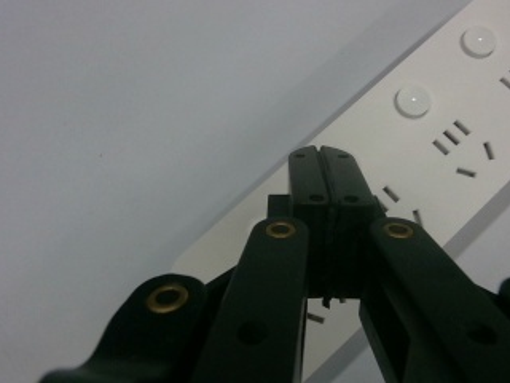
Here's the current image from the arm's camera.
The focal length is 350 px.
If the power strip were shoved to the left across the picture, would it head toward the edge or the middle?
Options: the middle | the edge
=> the middle
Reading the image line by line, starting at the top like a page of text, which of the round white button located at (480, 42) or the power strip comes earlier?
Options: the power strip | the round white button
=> the round white button
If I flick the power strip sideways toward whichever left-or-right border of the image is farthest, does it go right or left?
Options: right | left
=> left
